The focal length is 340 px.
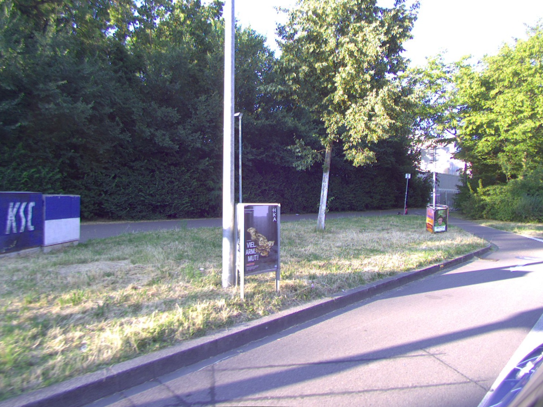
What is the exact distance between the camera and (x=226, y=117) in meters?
4.80

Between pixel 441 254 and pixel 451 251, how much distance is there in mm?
742

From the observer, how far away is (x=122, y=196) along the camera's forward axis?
15.4 meters

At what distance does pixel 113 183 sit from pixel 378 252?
12.1 meters

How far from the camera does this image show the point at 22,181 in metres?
12.3

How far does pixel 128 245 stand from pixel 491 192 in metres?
24.7

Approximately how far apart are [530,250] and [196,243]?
9.53 m

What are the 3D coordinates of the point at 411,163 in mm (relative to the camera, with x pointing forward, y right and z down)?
(31837, 12869, -3521)

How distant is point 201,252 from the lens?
6.90m

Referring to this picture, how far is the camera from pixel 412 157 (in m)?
36.5

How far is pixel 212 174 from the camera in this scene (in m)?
18.1

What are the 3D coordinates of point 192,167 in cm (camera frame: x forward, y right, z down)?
(1725, -410, -179)

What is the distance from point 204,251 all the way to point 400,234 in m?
7.51

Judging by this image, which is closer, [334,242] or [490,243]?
[334,242]

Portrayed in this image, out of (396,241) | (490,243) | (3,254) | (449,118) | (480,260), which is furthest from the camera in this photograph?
(449,118)

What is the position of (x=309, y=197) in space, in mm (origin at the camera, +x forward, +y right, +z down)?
(24233, 2647, -431)

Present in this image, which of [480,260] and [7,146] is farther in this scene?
[7,146]

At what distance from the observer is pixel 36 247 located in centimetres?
687

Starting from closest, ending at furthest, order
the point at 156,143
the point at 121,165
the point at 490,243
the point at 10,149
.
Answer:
the point at 490,243, the point at 10,149, the point at 156,143, the point at 121,165

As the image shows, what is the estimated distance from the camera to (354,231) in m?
11.9

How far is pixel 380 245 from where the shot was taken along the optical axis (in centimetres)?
920

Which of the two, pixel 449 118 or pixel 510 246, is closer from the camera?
pixel 510 246

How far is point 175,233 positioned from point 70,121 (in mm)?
8420
